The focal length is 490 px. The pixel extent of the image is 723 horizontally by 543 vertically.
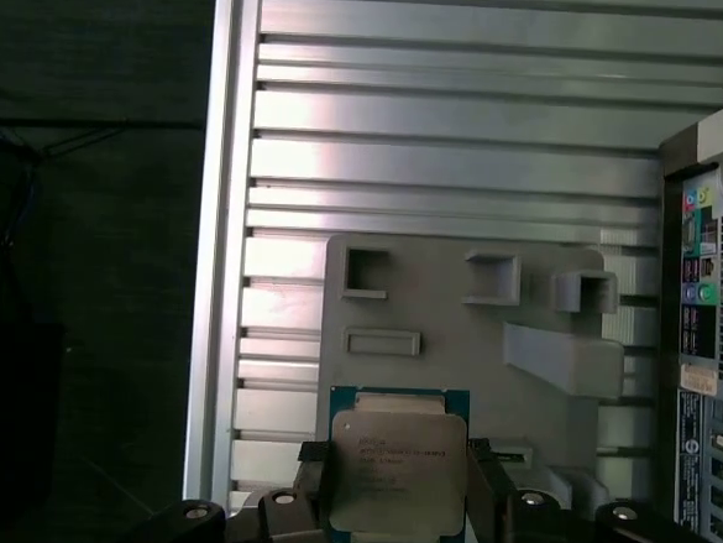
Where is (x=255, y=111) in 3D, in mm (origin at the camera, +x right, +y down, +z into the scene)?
(-86, -130, 398)

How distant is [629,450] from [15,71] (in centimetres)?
160.1

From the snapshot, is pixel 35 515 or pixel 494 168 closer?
pixel 494 168

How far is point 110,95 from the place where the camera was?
4.215ft

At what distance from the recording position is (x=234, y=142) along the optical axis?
1.304 feet

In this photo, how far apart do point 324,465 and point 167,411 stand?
1.215 metres

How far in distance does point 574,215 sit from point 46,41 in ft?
4.833

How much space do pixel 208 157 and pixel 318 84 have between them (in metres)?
0.107

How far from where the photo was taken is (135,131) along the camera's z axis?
1.271 m

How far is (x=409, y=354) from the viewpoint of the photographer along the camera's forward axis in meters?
0.371

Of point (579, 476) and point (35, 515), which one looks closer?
point (579, 476)

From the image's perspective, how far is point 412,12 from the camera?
15.73 inches

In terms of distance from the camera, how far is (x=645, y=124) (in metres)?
0.392

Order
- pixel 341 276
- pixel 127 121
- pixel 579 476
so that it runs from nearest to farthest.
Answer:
pixel 341 276 < pixel 579 476 < pixel 127 121

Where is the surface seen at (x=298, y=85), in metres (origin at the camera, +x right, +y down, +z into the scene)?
(-0.051, -0.152, 0.400)

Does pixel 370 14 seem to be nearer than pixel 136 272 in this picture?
Yes

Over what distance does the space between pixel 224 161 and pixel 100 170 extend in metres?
1.054

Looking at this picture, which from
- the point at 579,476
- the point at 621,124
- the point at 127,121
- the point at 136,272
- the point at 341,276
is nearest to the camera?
the point at 341,276

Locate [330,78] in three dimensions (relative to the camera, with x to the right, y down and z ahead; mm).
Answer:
(-25, -157, 399)

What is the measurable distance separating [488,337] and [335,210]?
0.512 feet

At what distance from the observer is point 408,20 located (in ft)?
1.310

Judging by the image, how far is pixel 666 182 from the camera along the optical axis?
0.373m

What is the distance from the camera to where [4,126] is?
1.111m
